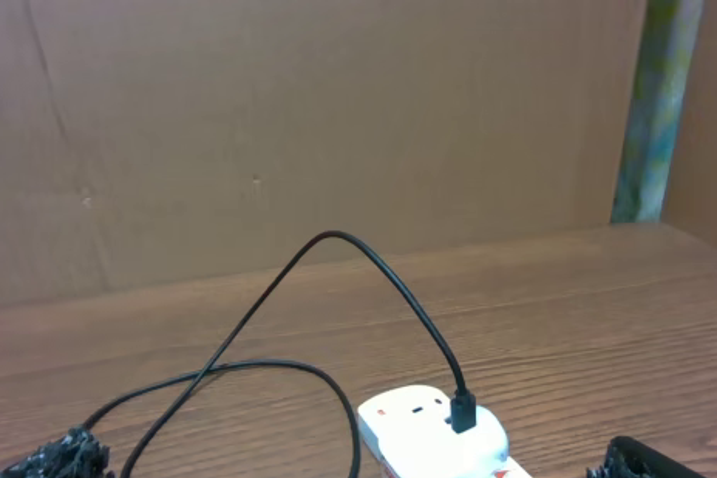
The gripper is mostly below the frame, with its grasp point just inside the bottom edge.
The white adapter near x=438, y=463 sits 7.3in from the gripper's fingertips.
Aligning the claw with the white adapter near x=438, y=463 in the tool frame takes 1.6in to the right and 5.1in down.
